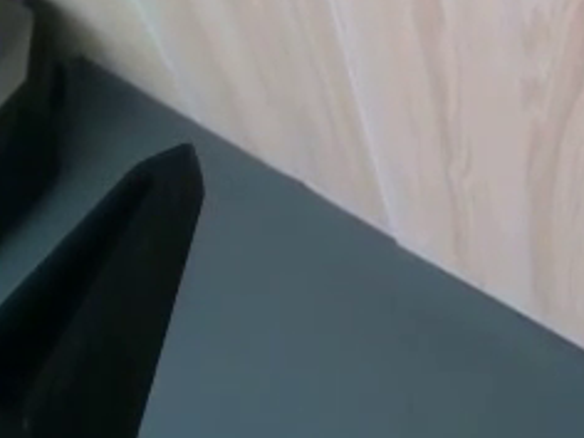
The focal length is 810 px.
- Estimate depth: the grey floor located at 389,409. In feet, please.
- The grey floor located at 389,409 lies at roughly 3.6 feet from the camera.
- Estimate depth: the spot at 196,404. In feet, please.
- The spot at 196,404 lies at roughly 3.8 feet from the camera.
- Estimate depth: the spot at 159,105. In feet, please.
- The spot at 159,105 lies at roughly 4.8 feet from the camera.
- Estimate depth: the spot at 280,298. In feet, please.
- The spot at 280,298 lies at roughly 4.0 feet from the camera.
